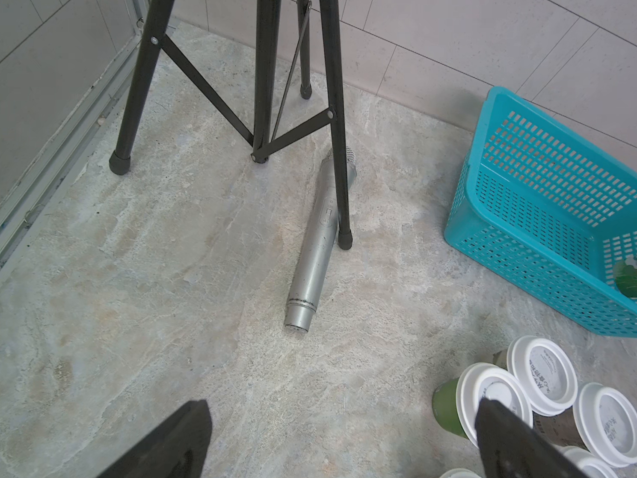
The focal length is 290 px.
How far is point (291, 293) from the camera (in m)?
0.300
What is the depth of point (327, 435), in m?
0.272
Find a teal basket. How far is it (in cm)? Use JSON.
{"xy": [554, 211], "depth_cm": 51.0}
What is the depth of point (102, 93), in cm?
39.8
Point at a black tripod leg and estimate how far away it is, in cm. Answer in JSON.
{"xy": [143, 58], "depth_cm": 23.4}
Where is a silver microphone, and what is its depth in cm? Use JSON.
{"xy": [323, 224], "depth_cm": 33.0}
